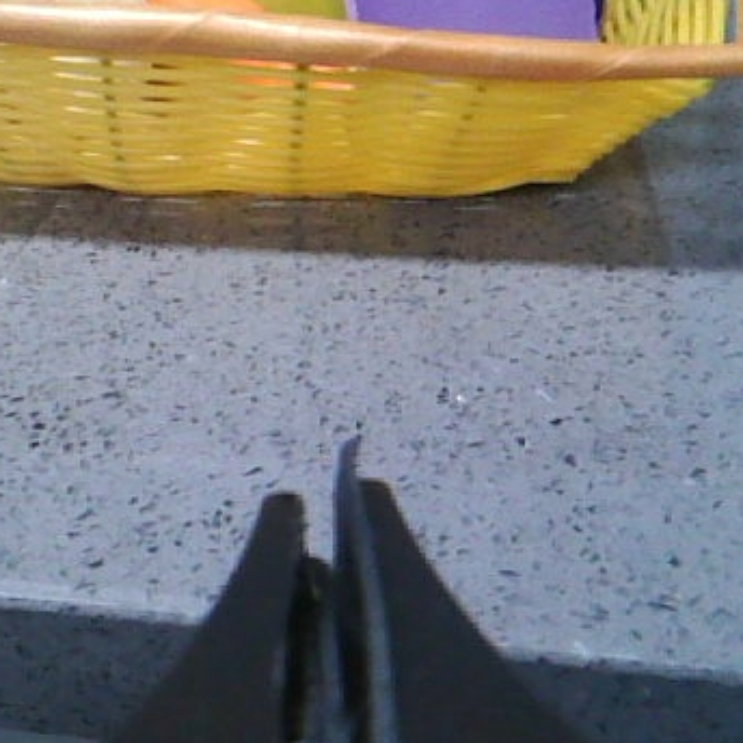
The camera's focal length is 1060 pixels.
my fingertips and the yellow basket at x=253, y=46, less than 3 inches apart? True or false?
False
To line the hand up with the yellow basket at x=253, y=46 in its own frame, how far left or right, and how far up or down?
Left: 0.6 inches / up: 1.4 inches
